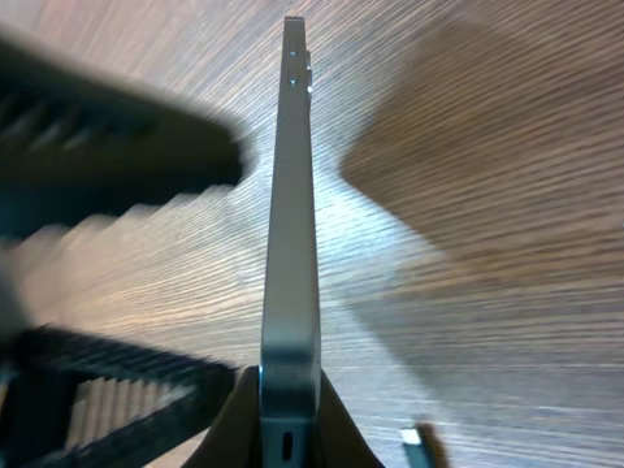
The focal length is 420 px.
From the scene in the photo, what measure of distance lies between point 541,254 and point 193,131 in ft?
0.419

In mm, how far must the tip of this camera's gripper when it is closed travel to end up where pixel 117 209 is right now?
55

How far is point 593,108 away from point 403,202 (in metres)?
0.072

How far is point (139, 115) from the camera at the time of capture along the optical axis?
2.81 inches

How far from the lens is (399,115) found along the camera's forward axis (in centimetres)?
18.0

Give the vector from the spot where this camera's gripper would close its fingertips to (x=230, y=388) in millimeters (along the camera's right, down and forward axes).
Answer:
(-22, 19, 51)

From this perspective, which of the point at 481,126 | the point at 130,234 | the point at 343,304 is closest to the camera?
the point at 481,126

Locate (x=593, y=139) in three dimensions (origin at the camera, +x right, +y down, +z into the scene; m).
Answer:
(0.088, -0.030, 0.137)

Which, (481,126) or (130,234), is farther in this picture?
(130,234)

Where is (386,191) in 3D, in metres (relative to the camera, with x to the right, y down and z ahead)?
(0.032, -0.019, 0.187)

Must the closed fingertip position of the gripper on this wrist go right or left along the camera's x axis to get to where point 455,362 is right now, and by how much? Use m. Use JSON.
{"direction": "right", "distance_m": 0.063}

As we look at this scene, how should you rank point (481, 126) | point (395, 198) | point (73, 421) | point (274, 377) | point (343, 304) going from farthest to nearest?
1. point (343, 304)
2. point (395, 198)
3. point (481, 126)
4. point (73, 421)
5. point (274, 377)

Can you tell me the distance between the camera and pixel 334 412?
7.1 centimetres

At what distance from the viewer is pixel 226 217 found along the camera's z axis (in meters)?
0.264

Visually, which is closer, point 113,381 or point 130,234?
point 113,381

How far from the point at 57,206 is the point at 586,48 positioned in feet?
0.509

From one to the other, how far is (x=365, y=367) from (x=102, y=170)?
0.549ft

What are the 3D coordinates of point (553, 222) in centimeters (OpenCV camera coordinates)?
(8.1, -0.4, 14.6)

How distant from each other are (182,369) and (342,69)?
0.148 metres

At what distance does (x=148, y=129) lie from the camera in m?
0.070

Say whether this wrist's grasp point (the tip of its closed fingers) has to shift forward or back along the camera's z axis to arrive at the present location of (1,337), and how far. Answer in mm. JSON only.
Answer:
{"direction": "forward", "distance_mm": 31}

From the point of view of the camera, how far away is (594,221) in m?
0.138

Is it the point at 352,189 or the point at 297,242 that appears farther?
the point at 352,189

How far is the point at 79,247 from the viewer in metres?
0.440

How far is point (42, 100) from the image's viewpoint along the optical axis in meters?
0.068

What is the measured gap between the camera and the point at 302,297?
0.071m

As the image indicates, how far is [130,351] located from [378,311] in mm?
106
